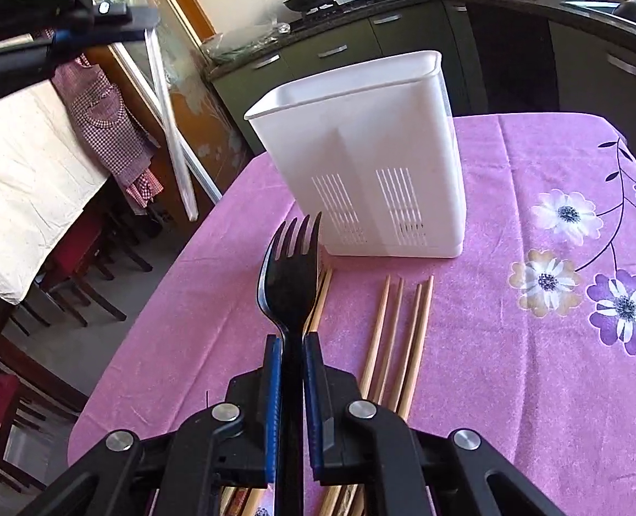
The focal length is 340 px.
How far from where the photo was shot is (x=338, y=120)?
0.680 ft

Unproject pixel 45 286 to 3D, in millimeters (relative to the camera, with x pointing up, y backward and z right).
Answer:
(-167, -1540, -1621)

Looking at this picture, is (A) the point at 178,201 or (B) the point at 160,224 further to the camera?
(B) the point at 160,224

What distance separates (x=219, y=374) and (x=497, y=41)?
1.381m

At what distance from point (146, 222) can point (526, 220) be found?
8.039ft

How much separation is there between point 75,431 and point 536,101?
56.26 inches

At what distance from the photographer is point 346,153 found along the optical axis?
228 millimetres

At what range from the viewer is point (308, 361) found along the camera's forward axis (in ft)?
0.337

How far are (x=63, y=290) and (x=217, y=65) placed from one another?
6.138 ft

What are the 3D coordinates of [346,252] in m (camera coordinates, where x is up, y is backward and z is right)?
(0.005, -0.319, 0.026)

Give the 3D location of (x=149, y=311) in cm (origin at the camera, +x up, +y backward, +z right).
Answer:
(-6.8, -38.8, -21.3)

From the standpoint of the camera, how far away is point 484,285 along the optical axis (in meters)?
0.243

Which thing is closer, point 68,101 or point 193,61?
point 68,101

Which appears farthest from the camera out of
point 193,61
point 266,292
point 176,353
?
point 193,61

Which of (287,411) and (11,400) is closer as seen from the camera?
(287,411)

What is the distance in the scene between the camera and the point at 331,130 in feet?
0.707

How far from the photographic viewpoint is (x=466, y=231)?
28.8cm

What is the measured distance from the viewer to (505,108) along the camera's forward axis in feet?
3.934

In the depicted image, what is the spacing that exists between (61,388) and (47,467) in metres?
0.558

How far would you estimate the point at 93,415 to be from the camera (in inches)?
11.55

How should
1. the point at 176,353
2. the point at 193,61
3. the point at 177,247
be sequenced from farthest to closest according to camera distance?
1. the point at 177,247
2. the point at 193,61
3. the point at 176,353

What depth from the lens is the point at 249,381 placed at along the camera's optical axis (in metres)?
0.094

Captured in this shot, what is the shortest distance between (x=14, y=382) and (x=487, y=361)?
1.754 meters
